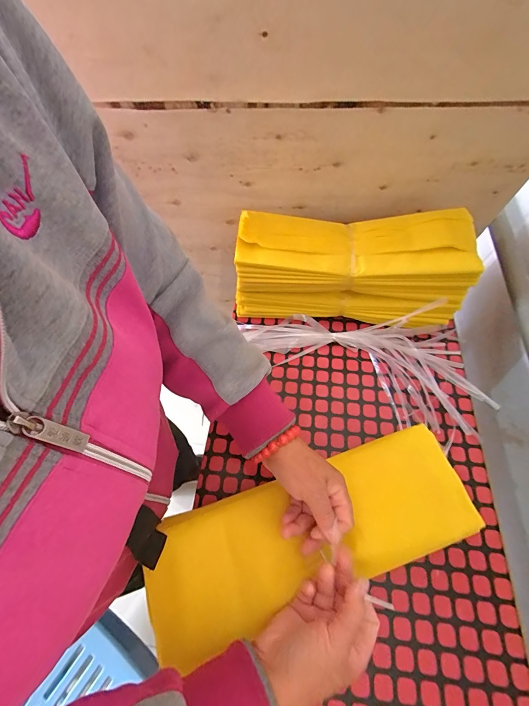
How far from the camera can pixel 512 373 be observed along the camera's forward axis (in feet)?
1.929

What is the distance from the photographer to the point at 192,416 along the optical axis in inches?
24.37

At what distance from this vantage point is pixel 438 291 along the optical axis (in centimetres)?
50.0

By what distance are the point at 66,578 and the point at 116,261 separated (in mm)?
187

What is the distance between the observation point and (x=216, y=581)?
0.317 metres

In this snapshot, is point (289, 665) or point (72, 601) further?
point (289, 665)

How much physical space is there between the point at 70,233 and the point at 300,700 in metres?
0.358

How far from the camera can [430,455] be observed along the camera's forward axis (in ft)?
1.240

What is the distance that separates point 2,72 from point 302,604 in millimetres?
433

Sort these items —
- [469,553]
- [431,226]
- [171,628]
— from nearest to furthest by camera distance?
[171,628], [469,553], [431,226]

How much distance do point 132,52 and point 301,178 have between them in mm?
269

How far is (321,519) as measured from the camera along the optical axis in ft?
1.029

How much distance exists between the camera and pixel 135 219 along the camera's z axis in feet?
0.840

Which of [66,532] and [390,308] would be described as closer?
[66,532]

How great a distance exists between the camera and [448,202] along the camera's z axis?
580 mm

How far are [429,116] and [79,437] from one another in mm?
565

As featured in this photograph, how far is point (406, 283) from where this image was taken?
48.6 centimetres

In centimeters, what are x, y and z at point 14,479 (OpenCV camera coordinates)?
(-12.0, 6.1, 15.0)

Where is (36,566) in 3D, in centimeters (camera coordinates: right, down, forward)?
(-11.3, 10.6, 15.4)

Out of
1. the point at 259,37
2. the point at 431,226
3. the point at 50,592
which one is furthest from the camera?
the point at 431,226

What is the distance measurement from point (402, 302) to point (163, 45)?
1.542ft

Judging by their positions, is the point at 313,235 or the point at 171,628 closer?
the point at 171,628

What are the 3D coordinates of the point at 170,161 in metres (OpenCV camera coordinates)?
(-0.145, -0.296, 0.482)
